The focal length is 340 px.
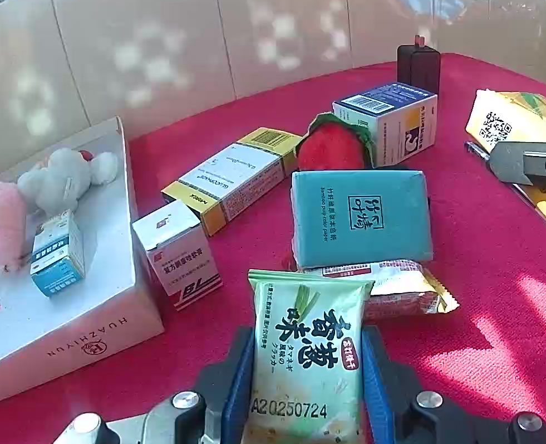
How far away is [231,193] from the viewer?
0.24 meters

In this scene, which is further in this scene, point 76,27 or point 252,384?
point 76,27

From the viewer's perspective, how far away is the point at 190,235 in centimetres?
17.3

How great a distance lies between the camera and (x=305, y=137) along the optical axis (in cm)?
24.7

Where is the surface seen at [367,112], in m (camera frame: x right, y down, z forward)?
(0.069, -0.083, 0.243)

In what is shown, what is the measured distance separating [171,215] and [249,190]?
0.08 metres

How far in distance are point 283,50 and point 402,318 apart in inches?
16.20

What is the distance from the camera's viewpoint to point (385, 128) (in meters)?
0.24

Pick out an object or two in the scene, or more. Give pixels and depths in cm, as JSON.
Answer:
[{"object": "red plush strawberry", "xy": [331, 146], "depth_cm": 22.8}, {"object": "teal tissue pack", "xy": [361, 218], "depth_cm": 17.1}, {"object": "white open box", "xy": [88, 330], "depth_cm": 15.3}, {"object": "yellow pack", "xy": [517, 125], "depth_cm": 11.6}, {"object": "green cracker packet", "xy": [305, 431], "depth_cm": 9.3}]

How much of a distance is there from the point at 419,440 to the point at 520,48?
0.99 meters

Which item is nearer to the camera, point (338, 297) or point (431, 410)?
point (431, 410)

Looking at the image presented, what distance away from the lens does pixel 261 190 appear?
0.26 meters

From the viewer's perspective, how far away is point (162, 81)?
401 mm

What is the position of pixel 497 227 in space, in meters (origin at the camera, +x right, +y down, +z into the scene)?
(0.153, 0.002, 0.199)

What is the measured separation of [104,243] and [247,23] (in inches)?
13.13

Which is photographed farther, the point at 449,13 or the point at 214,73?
the point at 449,13

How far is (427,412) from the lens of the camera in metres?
0.07

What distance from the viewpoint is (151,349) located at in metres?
0.18
